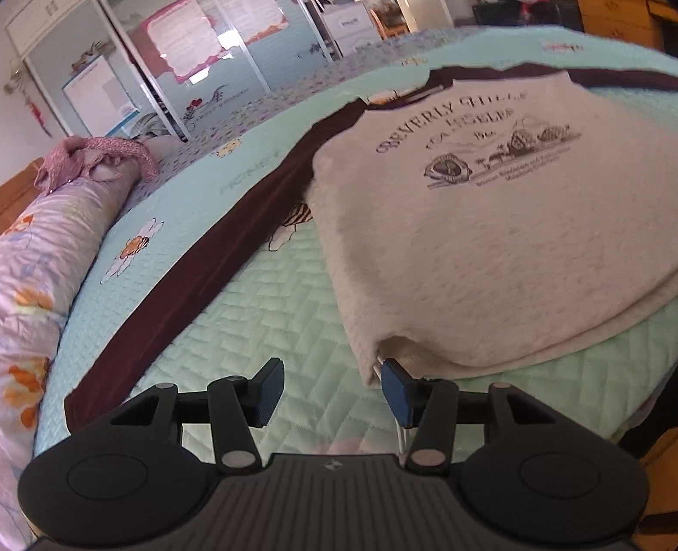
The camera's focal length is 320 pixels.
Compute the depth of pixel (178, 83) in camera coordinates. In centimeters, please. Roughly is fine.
180
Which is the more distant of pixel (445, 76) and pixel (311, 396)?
pixel (445, 76)
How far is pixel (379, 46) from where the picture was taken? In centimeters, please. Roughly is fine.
124
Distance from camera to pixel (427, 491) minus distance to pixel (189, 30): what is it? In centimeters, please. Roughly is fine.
-155
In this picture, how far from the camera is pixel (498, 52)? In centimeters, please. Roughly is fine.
60
